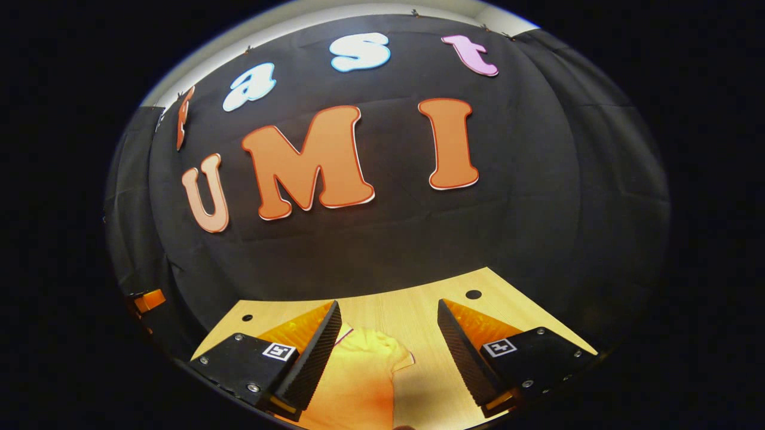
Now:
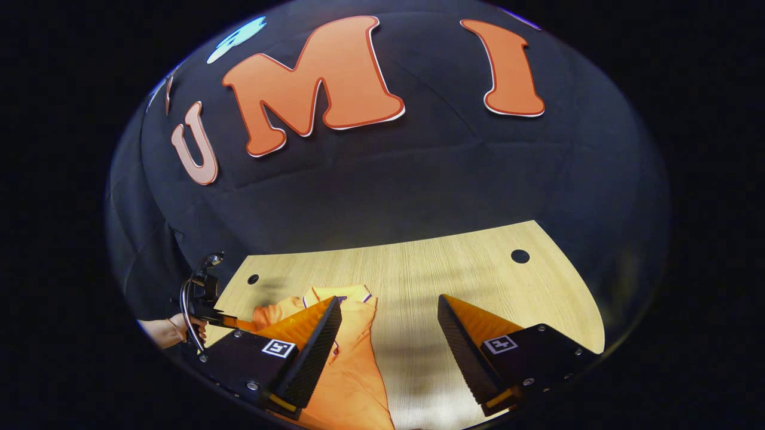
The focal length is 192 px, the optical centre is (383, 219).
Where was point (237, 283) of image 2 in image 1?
[230, 320]
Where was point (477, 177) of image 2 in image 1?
[429, 238]
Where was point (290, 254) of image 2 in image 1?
[280, 302]
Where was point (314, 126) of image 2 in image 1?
[312, 203]
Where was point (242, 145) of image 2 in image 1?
[255, 207]
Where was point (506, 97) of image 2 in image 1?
[446, 174]
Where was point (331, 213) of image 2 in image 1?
[319, 269]
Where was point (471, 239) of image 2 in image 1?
[432, 287]
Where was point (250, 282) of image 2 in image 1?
[244, 319]
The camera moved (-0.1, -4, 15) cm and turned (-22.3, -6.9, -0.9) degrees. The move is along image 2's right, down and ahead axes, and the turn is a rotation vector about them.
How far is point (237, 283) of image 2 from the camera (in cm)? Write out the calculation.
Same point in image 1: (230, 320)
Lens distortion: too large to triangulate
Depth ≈ 51.0 cm
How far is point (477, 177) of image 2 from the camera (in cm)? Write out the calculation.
Same point in image 1: (429, 238)
Lens distortion: too large to triangulate
Depth ≈ 37.8 cm
